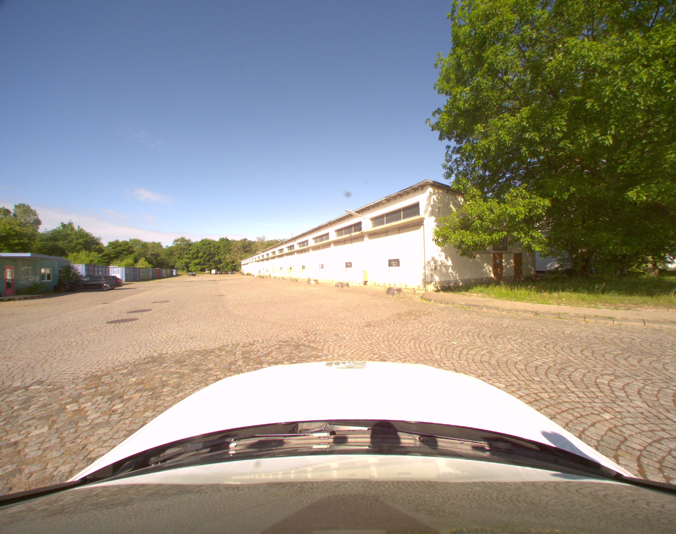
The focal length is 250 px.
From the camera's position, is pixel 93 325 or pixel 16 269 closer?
pixel 93 325

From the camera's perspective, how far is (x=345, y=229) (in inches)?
848

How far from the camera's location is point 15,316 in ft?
33.0

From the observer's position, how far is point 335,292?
1503 centimetres

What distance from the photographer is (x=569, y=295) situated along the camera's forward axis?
29.1ft

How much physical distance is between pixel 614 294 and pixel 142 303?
20146mm

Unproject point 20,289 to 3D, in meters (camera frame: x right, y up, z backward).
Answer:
(-23.66, -1.76, -18.56)

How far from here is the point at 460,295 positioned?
36.7 ft

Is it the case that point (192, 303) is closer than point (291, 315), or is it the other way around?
point (291, 315)

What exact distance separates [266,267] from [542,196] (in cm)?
5255

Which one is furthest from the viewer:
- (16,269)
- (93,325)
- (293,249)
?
(293,249)

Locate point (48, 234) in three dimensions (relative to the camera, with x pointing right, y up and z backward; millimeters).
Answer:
(-69132, 7165, -59386)

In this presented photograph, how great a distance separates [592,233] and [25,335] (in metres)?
17.2

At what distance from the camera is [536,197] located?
7.69m

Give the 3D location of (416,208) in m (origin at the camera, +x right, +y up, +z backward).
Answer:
(4.12, 3.17, -14.20)

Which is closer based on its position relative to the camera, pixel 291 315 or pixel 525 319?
pixel 525 319

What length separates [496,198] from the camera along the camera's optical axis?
9702 mm

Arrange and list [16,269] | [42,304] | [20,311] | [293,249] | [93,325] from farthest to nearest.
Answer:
1. [293,249]
2. [16,269]
3. [42,304]
4. [20,311]
5. [93,325]

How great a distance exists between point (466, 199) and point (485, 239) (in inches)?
60.8

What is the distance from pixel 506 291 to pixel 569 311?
2981 mm

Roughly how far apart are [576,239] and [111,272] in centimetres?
5538

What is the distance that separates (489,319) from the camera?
7.11m

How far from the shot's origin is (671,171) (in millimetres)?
6083
